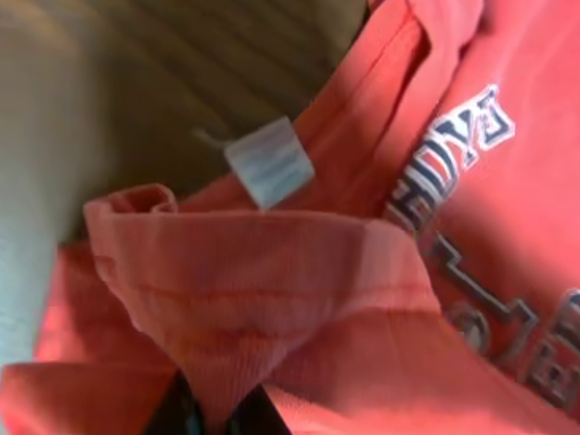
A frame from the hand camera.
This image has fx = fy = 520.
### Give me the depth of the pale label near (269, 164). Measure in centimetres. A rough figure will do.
roughly 24 centimeters

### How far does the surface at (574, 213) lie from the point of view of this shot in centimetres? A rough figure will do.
roughly 33 centimeters

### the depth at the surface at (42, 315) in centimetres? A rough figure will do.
roughly 21 centimeters

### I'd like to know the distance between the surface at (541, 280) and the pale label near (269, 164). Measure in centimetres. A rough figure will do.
roughly 19 centimeters

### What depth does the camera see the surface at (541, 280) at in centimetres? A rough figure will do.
roughly 33 centimeters

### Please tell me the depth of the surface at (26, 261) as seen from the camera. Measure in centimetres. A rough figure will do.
roughly 21 centimeters

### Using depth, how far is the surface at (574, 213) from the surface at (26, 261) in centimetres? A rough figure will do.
roughly 30 centimeters

